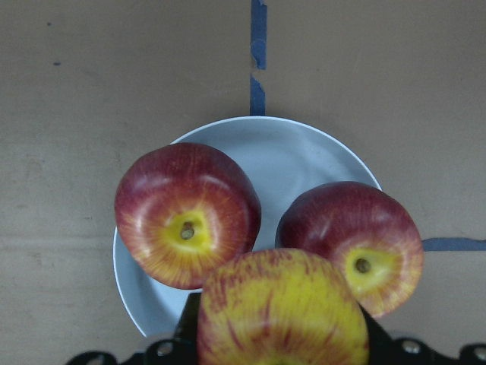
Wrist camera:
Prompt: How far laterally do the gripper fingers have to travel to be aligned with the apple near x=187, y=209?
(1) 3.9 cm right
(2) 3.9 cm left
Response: 2

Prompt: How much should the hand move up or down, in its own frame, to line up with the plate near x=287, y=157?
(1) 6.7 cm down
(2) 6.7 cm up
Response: 2

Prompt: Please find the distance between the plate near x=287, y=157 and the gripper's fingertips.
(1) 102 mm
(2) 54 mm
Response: 1

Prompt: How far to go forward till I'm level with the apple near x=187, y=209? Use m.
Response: 0.013 m

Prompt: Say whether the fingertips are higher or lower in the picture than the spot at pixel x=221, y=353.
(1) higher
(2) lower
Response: 1

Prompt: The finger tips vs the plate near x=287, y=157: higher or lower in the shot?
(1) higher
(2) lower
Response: 2

